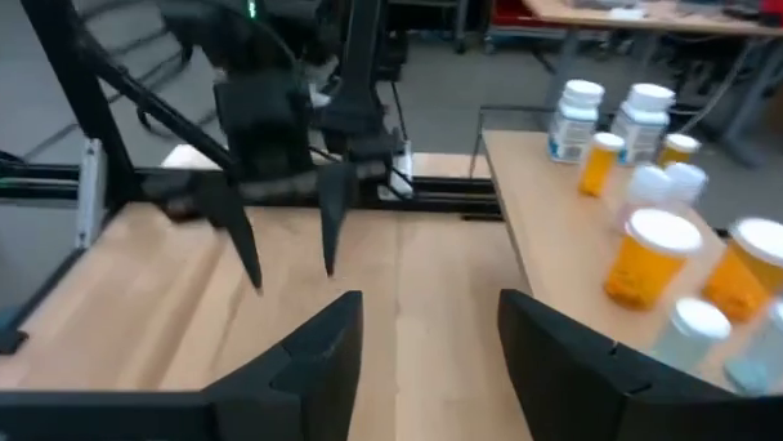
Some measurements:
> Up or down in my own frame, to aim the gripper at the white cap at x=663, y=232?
down
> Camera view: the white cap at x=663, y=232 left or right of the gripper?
right
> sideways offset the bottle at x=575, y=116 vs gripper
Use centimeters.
18.7 centimeters to the right
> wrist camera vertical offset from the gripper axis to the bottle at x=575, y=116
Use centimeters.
1.8 centimeters up
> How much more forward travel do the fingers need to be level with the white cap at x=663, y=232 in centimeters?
16.6 centimeters
